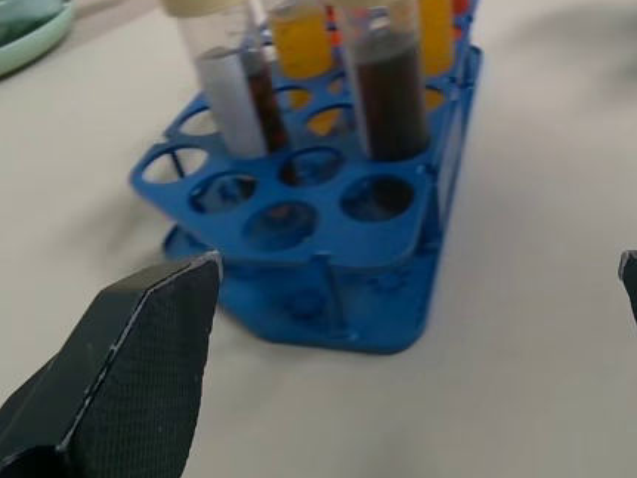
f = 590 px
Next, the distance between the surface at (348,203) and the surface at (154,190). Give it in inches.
3.3
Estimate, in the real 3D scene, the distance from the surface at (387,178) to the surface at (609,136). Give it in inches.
5.3
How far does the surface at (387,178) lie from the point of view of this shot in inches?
8.6
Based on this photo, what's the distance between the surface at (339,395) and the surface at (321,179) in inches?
3.3
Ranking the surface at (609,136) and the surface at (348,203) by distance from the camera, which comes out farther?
surface at (609,136)
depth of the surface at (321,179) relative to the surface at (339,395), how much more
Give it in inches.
1.3
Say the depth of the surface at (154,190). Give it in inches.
9.7
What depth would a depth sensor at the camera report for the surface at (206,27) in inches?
8.7
